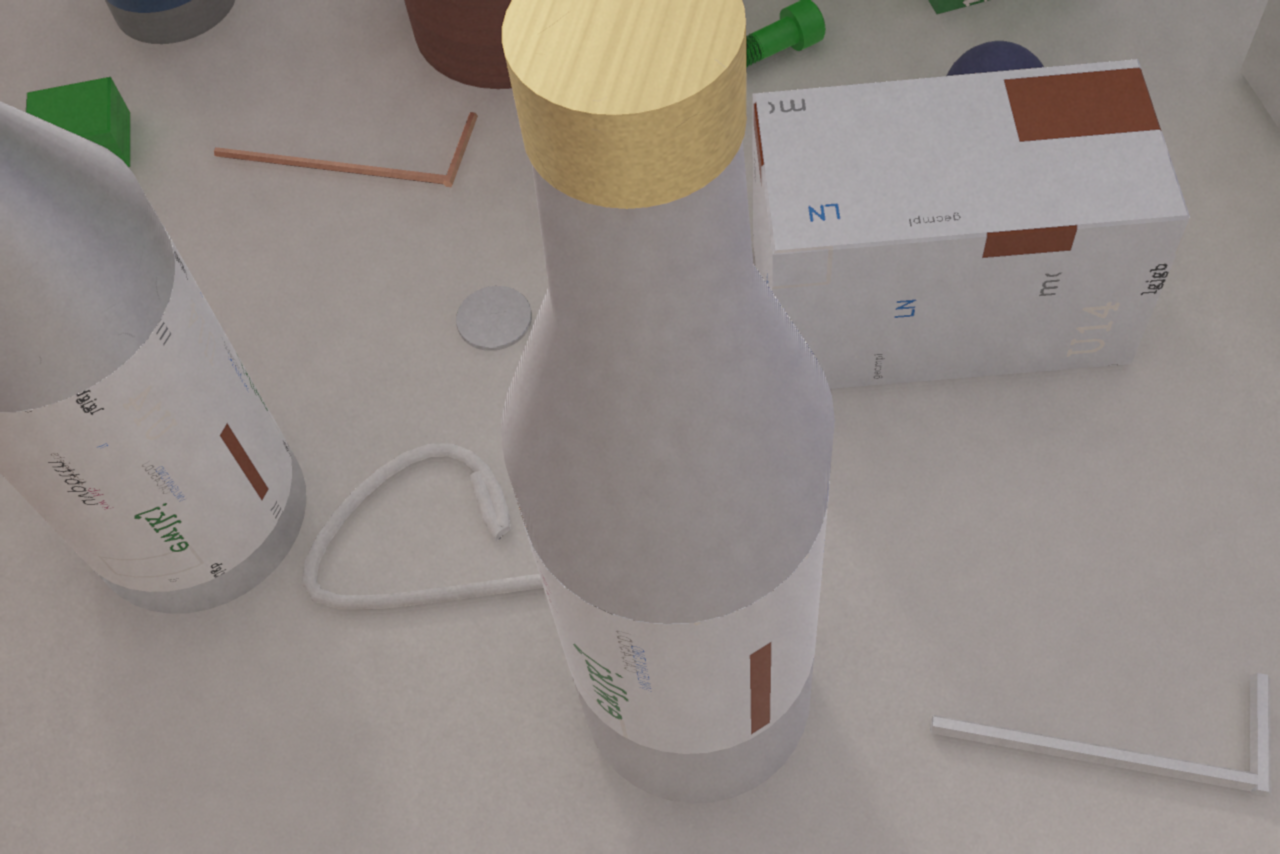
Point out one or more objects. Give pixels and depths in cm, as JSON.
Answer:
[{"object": "box", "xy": [966, 220], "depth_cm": 35.7}, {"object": "hex key", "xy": [362, 168], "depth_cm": 46.9}]

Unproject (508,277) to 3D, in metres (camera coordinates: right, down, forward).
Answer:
(-0.042, -0.048, 0.444)

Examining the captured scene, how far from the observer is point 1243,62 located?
1.513ft

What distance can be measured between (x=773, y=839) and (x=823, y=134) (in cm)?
18.4

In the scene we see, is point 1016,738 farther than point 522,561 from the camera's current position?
No

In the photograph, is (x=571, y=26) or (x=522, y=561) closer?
(x=571, y=26)

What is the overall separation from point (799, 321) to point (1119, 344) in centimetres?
9.6

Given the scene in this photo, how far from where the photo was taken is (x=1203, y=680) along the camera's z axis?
36.0 cm

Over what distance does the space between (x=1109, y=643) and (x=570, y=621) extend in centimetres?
16.5

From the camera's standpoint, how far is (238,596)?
15.45 inches

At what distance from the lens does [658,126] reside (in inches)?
6.54

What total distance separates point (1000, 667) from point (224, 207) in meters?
0.290

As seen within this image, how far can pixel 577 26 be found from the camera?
172 millimetres

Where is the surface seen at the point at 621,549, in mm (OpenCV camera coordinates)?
(-3, 21, 234)

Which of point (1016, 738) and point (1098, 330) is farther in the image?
point (1098, 330)

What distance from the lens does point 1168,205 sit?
355 millimetres

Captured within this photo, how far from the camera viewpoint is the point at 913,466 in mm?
398

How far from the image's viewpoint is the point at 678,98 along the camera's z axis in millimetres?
164
